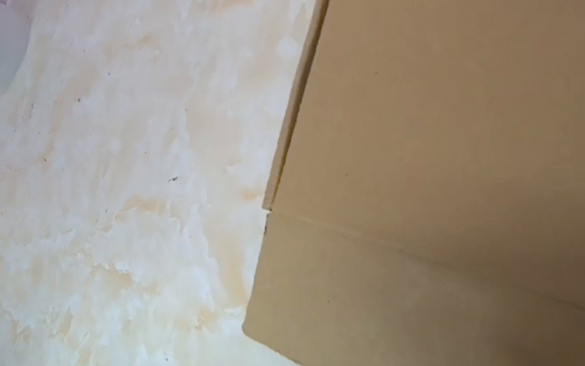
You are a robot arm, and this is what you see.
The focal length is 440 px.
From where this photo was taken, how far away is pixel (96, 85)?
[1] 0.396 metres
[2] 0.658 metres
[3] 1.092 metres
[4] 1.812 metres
[1]

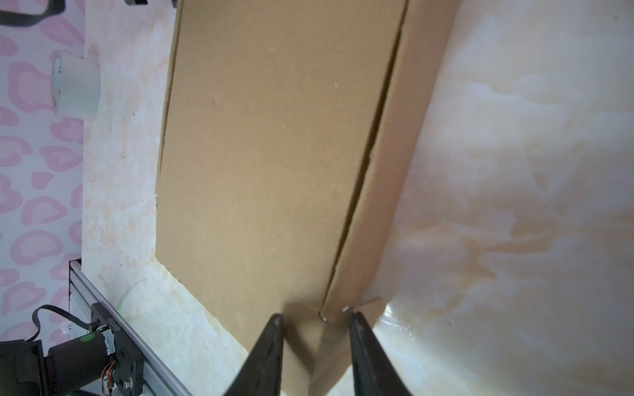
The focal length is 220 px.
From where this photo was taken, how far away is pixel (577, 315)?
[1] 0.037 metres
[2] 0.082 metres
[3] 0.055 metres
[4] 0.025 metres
[2]

